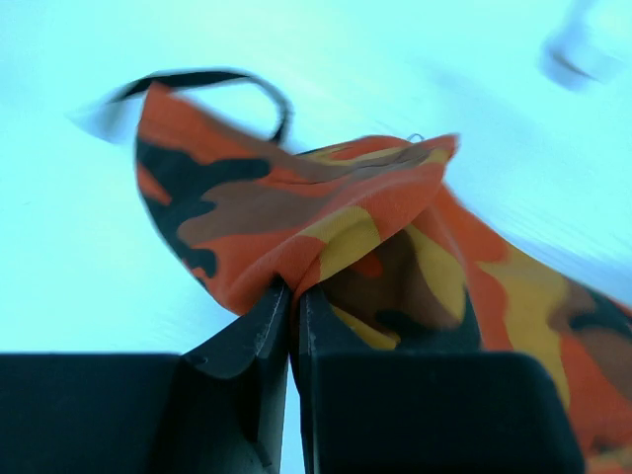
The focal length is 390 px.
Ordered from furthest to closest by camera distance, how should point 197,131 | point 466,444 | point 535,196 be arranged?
1. point 535,196
2. point 197,131
3. point 466,444

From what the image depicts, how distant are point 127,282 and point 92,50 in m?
0.14

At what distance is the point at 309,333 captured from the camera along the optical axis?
0.285 feet

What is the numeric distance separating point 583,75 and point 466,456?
0.29 meters

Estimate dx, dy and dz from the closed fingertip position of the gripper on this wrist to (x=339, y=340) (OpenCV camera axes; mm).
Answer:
(12, 5, -62)

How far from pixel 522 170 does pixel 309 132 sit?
0.14 meters

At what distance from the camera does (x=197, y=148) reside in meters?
0.21

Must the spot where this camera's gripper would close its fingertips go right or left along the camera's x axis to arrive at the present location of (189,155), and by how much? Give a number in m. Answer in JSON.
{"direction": "left", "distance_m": 0.062}

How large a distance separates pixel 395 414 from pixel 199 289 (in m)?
0.24

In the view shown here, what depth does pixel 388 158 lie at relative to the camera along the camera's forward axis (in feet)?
0.68

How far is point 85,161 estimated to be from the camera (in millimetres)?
230

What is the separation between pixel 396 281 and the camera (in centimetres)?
20.8

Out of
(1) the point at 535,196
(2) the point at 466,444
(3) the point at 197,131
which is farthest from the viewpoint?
(1) the point at 535,196

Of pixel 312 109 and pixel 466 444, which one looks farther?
pixel 312 109

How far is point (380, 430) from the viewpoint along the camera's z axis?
0.104 feet

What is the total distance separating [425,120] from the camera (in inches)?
9.34

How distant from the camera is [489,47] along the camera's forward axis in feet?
0.75

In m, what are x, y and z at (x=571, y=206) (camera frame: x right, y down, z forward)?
(0.174, -0.024, 0.256)

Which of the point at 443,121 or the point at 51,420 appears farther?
the point at 443,121

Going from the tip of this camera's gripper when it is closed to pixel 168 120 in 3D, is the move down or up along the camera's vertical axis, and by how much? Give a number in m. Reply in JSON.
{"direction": "up", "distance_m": 0.085}

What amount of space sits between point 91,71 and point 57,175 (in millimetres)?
65

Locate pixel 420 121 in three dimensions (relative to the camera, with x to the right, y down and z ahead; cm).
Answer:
(6.7, -7.5, 23.7)

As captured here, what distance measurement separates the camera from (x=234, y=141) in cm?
21.3

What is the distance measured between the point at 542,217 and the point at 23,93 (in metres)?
0.33

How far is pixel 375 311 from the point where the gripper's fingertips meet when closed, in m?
0.07

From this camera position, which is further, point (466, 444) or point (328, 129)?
point (328, 129)

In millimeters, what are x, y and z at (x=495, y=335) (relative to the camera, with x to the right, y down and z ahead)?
(108, 54, 226)
